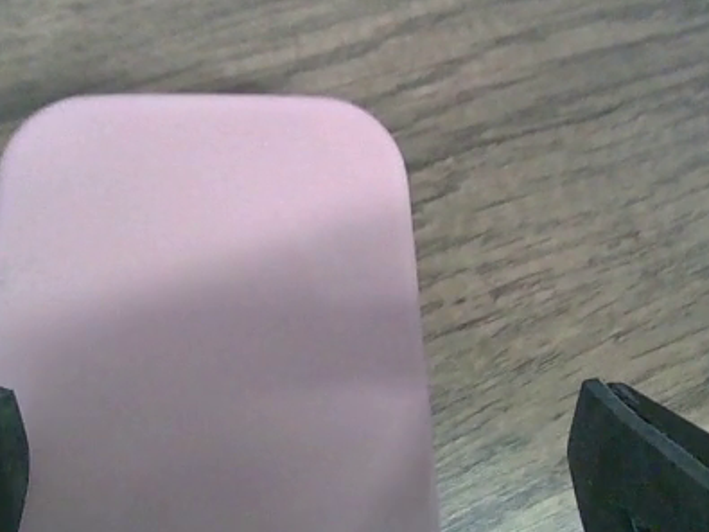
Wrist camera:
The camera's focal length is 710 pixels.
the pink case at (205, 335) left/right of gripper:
left
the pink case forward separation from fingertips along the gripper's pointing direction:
1.6 cm
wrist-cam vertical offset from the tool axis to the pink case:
0.3 cm up
